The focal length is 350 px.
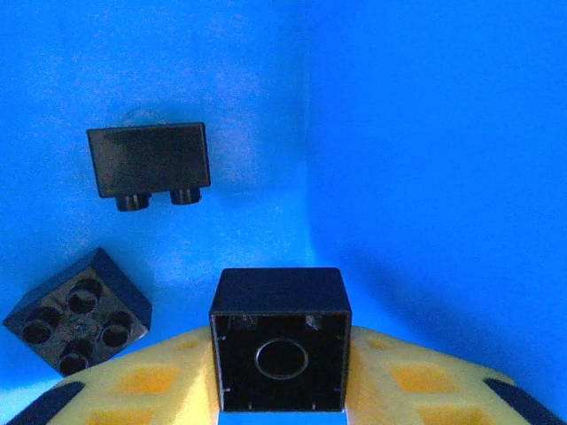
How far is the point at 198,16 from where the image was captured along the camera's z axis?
12.1 centimetres

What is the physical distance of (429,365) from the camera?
69mm

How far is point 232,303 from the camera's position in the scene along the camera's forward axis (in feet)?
0.262

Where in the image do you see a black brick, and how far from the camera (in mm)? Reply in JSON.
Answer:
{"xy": [282, 341], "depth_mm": 82}

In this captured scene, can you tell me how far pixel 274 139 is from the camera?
0.454 feet

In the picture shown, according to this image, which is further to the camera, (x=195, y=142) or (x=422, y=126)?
(x=195, y=142)

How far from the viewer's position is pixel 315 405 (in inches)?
3.36

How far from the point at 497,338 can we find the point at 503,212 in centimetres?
2.4

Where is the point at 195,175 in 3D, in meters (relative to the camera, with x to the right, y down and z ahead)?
(-0.025, -0.011, 0.103)

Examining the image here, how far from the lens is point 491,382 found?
0.062 m

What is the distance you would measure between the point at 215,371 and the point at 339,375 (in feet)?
0.098

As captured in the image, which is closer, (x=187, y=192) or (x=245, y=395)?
(x=245, y=395)

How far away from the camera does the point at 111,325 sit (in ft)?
0.374

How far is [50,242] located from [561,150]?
0.473 feet

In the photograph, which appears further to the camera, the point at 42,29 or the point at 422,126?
the point at 42,29

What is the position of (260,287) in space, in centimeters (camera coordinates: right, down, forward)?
(-0.4, 1.8, 8.6)

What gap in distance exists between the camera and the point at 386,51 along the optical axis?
0.086m

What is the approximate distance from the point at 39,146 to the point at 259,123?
76 millimetres
